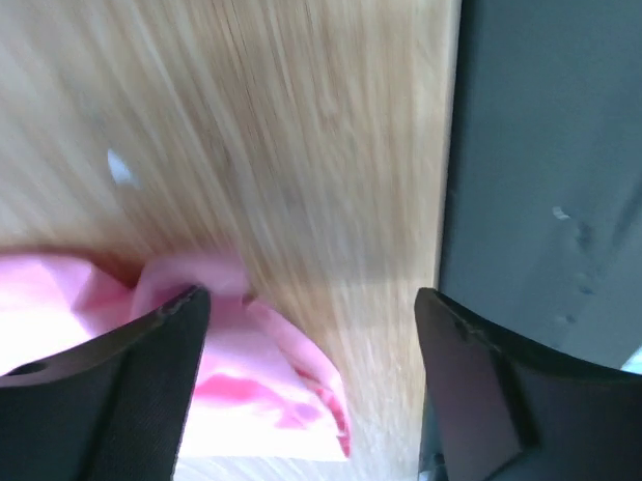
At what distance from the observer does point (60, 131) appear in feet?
0.362

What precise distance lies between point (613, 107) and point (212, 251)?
0.131 m

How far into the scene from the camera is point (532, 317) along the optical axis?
18.6cm

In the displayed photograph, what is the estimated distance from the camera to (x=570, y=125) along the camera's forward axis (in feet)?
0.363

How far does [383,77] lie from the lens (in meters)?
0.102

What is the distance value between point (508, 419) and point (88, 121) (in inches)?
4.82

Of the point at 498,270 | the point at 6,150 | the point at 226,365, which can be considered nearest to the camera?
the point at 6,150

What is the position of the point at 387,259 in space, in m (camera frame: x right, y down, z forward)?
(0.025, 0.007, 0.156)

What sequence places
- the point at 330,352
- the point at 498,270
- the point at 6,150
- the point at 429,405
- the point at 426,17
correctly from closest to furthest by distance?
the point at 426,17, the point at 6,150, the point at 498,270, the point at 330,352, the point at 429,405

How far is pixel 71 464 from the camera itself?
6.6 centimetres

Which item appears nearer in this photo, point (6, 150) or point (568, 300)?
point (6, 150)

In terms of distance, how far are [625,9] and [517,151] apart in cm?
3.9

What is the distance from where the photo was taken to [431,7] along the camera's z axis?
90mm

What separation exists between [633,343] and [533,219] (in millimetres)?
130

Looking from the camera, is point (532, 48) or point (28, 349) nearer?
point (532, 48)

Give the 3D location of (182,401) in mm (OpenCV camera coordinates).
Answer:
(-40, 46, 116)

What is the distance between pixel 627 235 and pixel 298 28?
135 mm

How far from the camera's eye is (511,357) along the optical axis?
81 millimetres

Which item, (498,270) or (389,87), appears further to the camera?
(498,270)

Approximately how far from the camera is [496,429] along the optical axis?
0.267ft

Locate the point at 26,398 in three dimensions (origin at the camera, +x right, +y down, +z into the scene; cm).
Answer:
(-3.9, 2.1, 5.4)

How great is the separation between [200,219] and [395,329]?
10.9cm

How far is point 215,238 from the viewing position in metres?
0.145
